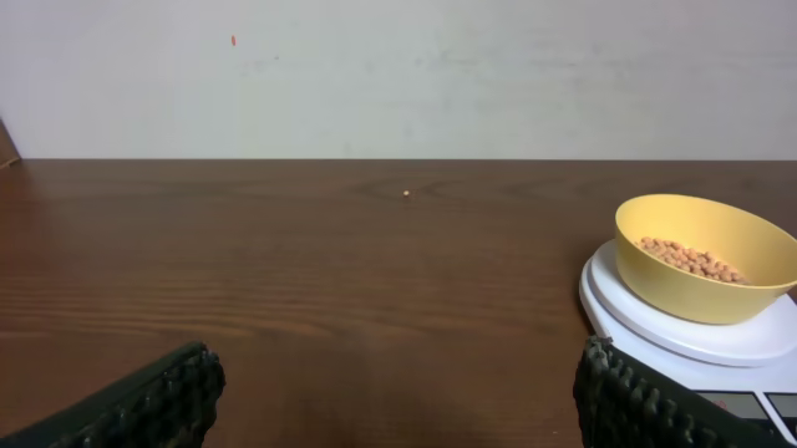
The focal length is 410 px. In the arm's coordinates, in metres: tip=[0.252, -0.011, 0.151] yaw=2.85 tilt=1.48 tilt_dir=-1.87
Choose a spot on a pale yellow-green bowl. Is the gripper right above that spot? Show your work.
Pale yellow-green bowl: pixel (695, 222)
Spot straight below the gripper: below the picture
Error right in the picture: about 0.245 m
Error up in the picture: about 0.223 m
Picture right, in the arm's axes = (cos(yaw), sin(yaw)) = (cos(2.85), sin(2.85)) = (-0.958, 0.287)
Picture up, in the arm's axes = (-sin(yaw), cos(yaw)) = (-0.287, -0.958)
Move = error right * picture right + error up * picture up = 0.245 * (-0.958, 0.287) + 0.223 * (-0.287, -0.958) = (-0.299, -0.143) m
Goal = tip + move = (0.252, -0.011) + (-0.299, -0.143) = (-0.047, -0.154) m
Length of the move = sqrt((-0.299)^2 + (-0.143)^2) = 0.331 m
Lined up (within 0.02 m)? 0.331 >= 0.02, so no
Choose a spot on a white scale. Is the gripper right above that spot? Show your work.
White scale: pixel (731, 361)
Spot straight below the gripper: below the picture
Error right in the picture: about 0.215 m
Error up in the picture: about 0.112 m
Picture right, in the arm's axes = (cos(yaw), sin(yaw)) = (cos(2.85), sin(2.85)) = (-0.958, 0.287)
Picture up, in the arm's axes = (-sin(yaw), cos(yaw)) = (-0.287, -0.958)
Move = error right * picture right + error up * picture up = 0.215 * (-0.958, 0.287) + 0.112 * (-0.287, -0.958) = (-0.238, -0.046) m
Goal = tip + move = (0.252, -0.011) + (-0.238, -0.046) = (0.014, -0.057) m
Length of the move = sqrt((-0.238)^2 + (-0.046)^2) = 0.242 m
Lined up (within 0.02 m)? 0.242 >= 0.02, so no
